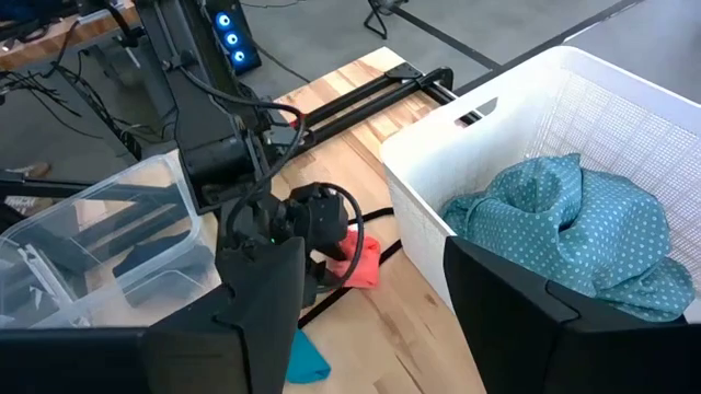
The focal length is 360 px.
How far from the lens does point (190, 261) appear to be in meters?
0.474

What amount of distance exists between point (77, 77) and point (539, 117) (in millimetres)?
1581

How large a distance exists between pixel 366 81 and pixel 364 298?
0.495 meters

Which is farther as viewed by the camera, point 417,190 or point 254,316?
point 417,190

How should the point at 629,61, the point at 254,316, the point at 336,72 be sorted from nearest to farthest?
the point at 254,316 → the point at 336,72 → the point at 629,61

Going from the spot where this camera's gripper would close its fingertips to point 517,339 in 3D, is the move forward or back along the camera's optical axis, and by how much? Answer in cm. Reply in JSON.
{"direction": "back", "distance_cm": 3.8}

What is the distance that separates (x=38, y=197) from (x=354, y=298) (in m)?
0.468

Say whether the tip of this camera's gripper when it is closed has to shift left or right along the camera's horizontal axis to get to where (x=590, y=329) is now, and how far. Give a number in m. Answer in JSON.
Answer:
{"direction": "right", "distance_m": 0.028}

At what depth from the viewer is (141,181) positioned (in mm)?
545

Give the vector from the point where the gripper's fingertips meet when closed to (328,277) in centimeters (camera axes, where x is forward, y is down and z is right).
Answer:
(35.7, 9.2, -3.8)

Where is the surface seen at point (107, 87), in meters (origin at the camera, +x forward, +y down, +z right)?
(2.197, -0.666, -1.509)

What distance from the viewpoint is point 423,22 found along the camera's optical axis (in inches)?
91.91

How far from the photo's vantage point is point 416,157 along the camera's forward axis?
43.1 centimetres

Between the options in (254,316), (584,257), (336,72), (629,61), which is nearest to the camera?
(254,316)

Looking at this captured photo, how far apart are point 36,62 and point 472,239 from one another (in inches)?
60.03

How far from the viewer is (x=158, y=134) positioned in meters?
1.752

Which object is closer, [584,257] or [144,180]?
[584,257]

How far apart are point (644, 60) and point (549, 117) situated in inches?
78.96

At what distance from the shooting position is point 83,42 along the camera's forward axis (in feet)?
4.018

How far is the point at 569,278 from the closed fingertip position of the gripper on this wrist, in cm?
27.2

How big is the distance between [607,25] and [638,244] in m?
2.420

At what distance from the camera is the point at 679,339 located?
1.63 inches

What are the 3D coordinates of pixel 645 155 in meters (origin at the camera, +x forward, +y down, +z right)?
(0.419, -0.045, 0.354)

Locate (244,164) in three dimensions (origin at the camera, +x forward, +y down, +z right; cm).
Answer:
(36.1, -2.9, -10.6)

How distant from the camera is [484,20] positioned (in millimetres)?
2252

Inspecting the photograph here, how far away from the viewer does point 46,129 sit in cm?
207.5
